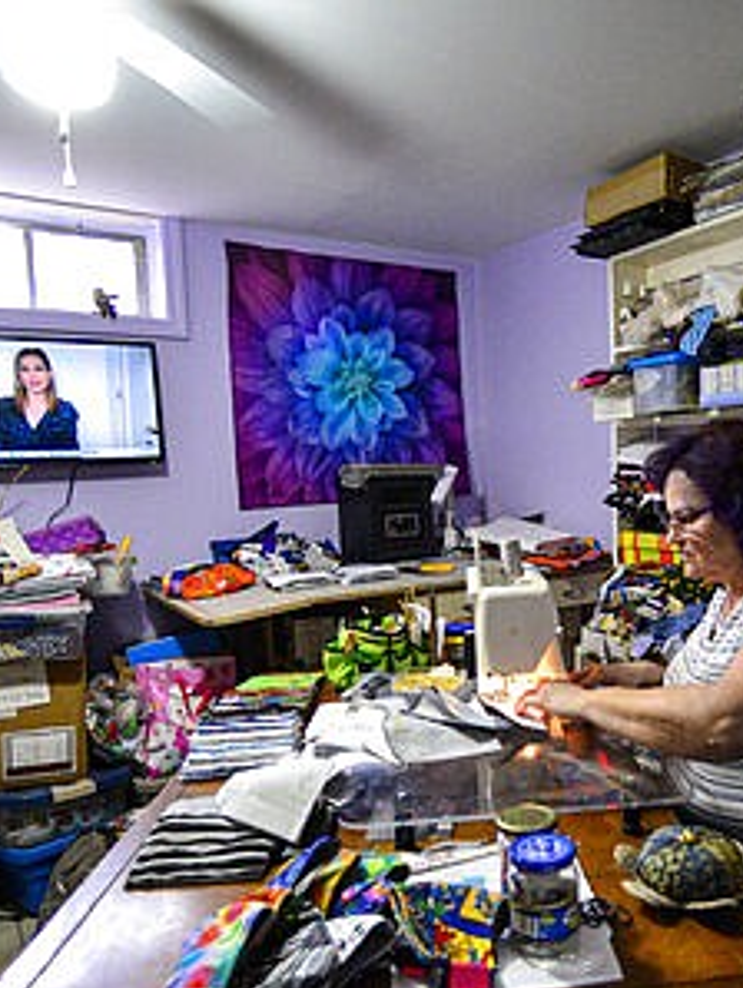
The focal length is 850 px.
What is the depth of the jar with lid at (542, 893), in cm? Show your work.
Opposite edges: (538, 832), (549, 956)
True span ≈ 13.6 cm
Span in pixels = √((549 − 538)² + (956 − 832)²) = 124 px
Distance from the camera = focal length × true span ÷ span in pixels = 850 × 13.6 ÷ 124 = 93.2 cm
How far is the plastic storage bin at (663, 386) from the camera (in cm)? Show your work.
Opposite edges: (631, 382), (698, 382)
True span ≈ 23.2 cm
Span in pixels = 698 − 631 = 67 px
Distance from the camera = focal length × true span ÷ span in pixels = 850 × 23.2 ÷ 67 = 294.3 cm
